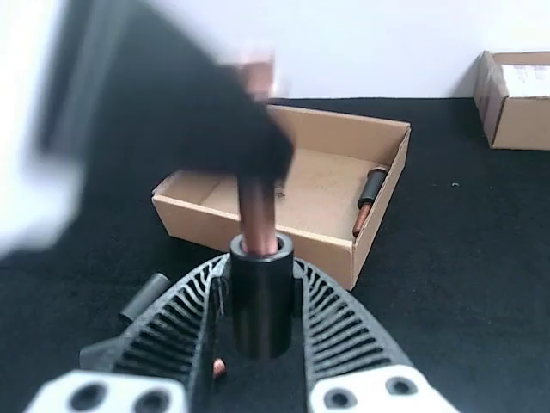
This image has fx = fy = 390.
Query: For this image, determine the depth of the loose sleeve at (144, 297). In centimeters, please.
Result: approx. 26.3 cm
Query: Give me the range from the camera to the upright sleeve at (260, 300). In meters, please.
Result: approx. 0.115 m
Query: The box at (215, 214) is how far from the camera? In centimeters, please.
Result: approx. 27.3 cm
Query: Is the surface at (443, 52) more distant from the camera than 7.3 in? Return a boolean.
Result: true
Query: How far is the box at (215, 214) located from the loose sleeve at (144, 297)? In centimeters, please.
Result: approx. 7.2 cm
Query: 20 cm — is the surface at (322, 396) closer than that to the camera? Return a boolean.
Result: true
